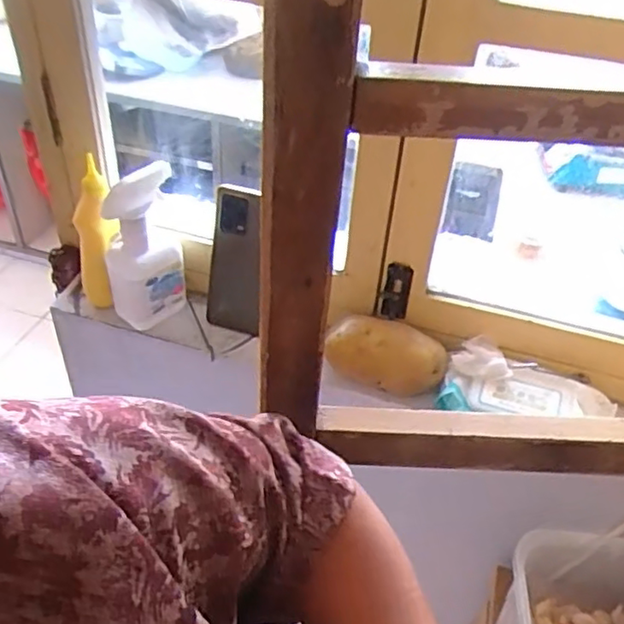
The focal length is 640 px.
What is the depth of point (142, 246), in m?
0.66
